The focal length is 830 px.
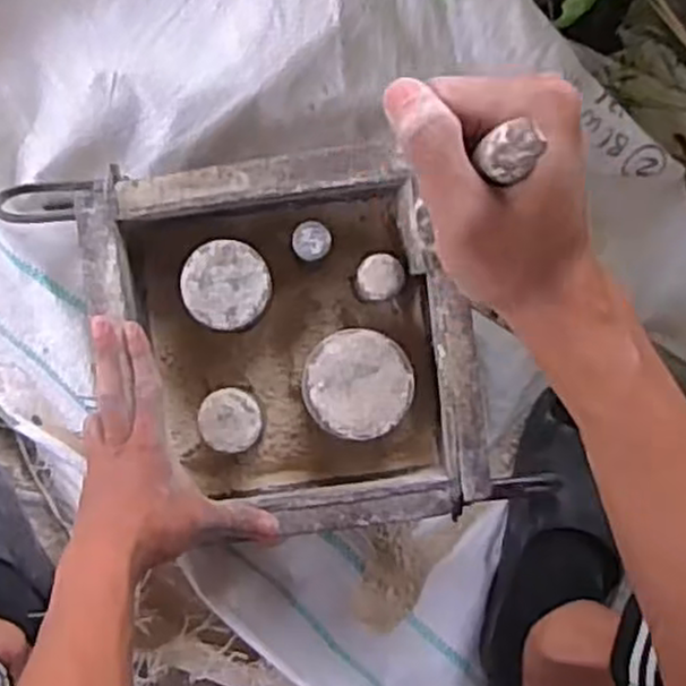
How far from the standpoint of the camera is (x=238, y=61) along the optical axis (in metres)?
0.593

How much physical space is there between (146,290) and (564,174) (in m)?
0.386

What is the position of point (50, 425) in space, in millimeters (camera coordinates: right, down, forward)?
(-231, 65, 651)

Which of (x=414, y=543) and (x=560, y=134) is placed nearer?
(x=560, y=134)

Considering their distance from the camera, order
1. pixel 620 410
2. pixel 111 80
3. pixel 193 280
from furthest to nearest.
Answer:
1. pixel 111 80
2. pixel 193 280
3. pixel 620 410

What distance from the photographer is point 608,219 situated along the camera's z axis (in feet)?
2.167

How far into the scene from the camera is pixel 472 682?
0.654 metres

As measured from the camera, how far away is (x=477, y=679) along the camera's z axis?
0.655 metres

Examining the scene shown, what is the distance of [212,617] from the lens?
0.628 m

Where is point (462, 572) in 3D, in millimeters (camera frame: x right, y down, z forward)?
(96, 185, 666)

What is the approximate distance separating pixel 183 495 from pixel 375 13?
13.62 inches

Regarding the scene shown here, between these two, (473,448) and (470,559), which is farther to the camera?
(470,559)

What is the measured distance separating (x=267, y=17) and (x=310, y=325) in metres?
0.214

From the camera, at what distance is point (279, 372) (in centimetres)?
62.4

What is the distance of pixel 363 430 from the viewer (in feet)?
1.831

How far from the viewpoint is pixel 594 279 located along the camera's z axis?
32.6cm

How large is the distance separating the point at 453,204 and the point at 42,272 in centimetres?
42.8

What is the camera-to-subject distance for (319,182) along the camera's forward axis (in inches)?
21.56

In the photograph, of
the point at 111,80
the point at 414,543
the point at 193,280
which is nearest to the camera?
the point at 193,280

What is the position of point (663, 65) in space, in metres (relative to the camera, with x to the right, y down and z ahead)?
(0.251, -0.216, 0.674)

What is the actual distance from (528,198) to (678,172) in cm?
41.8

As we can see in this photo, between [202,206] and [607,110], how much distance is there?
30.7 centimetres

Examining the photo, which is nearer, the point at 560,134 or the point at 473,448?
the point at 560,134
